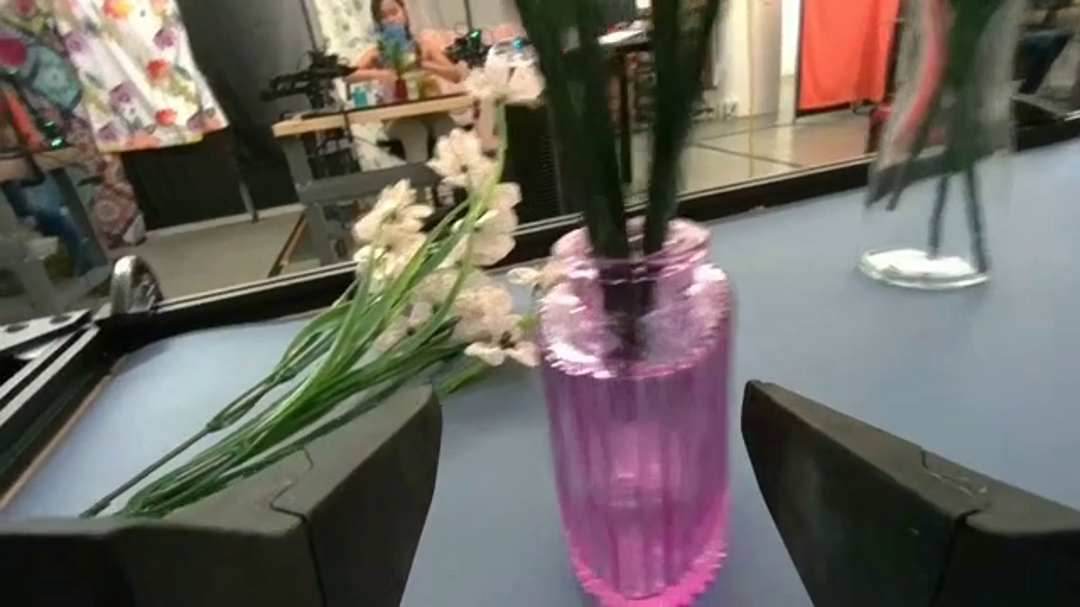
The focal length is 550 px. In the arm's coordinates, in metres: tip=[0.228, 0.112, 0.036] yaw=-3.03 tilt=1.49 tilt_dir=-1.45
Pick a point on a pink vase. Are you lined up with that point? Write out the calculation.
Pink vase: pixel (638, 429)
Going straight down, the gripper lands at: (595, 403)
Offset right in the image ≈ 0.007 m
Offset up in the image ≈ -0.008 m
Image right, in the arm's axes = (cos(yaw), sin(yaw)) = (cos(-3.03), sin(-3.03)) = (-0.994, -0.111)
Image up, in the arm's axes = (-sin(yaw), cos(yaw)) = (0.111, -0.994)
Move = offset right × image right + offset up × image up = 0.007 × (-0.994, -0.111) + (-0.008) × (0.111, -0.994) = (-0.008, 0.007) m
Goal = tip + move = (0.228, 0.112) + (-0.008, 0.007) = (0.220, 0.119) m
Length of the move = √((-0.008)² + 0.007²) = 0.011 m
Lined up (within 0.02 m)? 0.011 < 0.02, so yes
